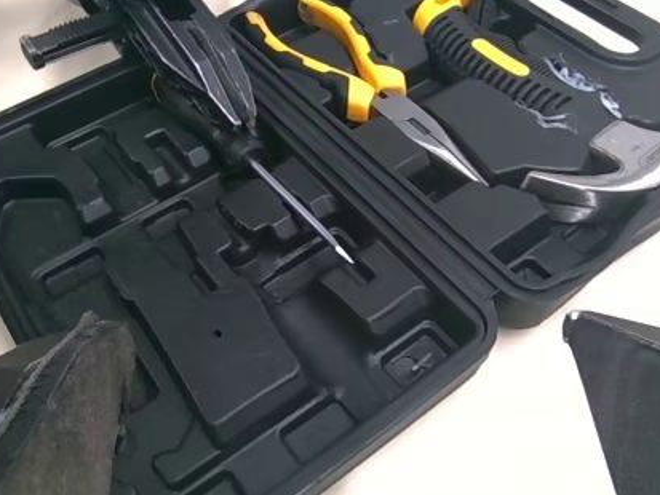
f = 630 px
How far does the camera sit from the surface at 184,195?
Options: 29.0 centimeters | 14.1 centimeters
29.0 centimeters
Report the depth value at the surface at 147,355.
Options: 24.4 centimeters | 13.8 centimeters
24.4 centimeters
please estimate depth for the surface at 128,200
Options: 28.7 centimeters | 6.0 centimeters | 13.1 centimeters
28.7 centimeters
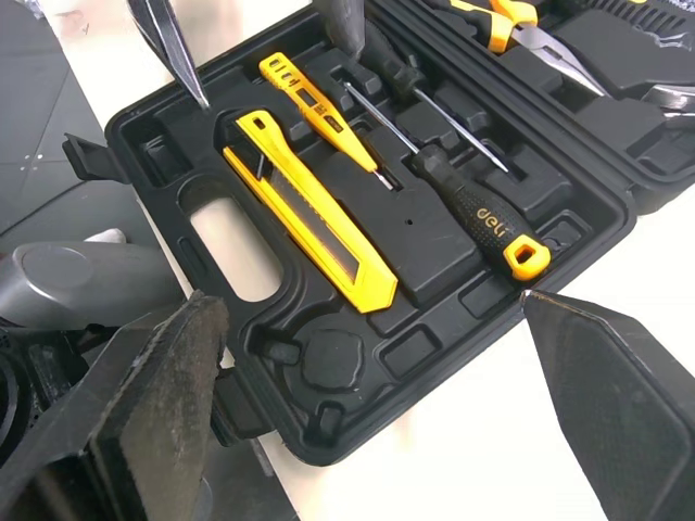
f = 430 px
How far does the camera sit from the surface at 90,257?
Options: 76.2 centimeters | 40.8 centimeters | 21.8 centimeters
40.8 centimeters
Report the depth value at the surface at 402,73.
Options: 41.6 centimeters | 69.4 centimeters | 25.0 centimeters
25.0 centimeters
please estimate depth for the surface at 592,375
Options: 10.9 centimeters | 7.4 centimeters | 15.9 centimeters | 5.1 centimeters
7.4 centimeters
